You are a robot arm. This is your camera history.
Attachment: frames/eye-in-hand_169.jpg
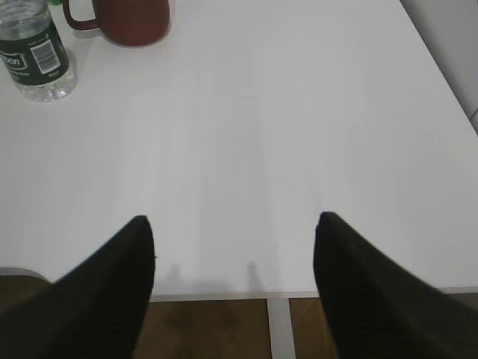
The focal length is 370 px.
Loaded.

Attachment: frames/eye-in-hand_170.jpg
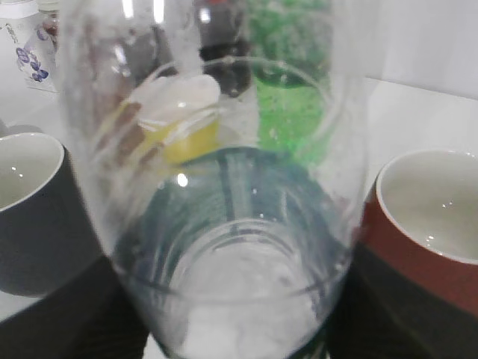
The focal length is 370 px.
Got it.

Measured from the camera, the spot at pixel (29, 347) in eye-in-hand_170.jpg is six centimetres away.
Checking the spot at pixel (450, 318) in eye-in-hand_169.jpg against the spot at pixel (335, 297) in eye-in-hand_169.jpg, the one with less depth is the spot at pixel (450, 318) in eye-in-hand_169.jpg.
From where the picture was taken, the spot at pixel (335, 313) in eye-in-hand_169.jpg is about ten centimetres away.
